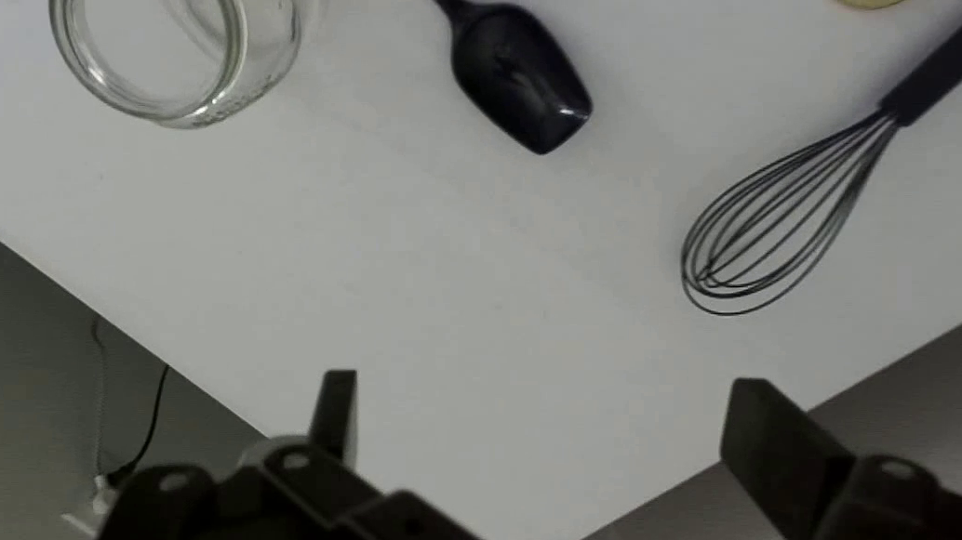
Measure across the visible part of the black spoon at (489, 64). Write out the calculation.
Real size ≈ 5.2 cm
Endpoints: (462, 87), (539, 22)
Size in the image = √((539 - 462)² + (87 - 22)²) = 101 px
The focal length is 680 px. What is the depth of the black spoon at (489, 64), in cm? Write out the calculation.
Depth = focal length × real size / size in the image = 680 × 5.2 / 101 = 35.0 cm
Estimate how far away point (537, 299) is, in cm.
48.2
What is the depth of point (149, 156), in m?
0.425
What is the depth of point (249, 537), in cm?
11.0
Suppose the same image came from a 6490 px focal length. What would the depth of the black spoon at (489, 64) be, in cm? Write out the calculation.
Depth = focal length × real size / size in the image = 6490 × 5.2 / 101 = 334.1 cm
